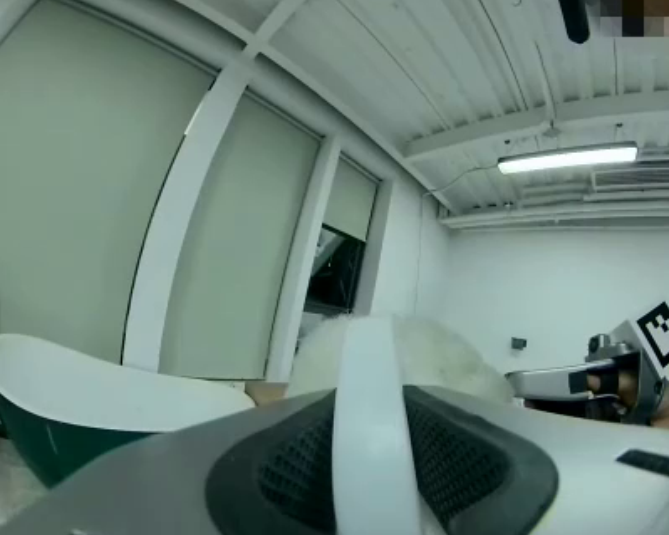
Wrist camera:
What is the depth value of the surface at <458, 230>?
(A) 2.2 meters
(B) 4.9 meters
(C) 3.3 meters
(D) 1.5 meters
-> C
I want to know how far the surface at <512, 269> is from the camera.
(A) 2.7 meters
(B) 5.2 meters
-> A
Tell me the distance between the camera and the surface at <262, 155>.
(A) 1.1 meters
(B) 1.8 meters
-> B
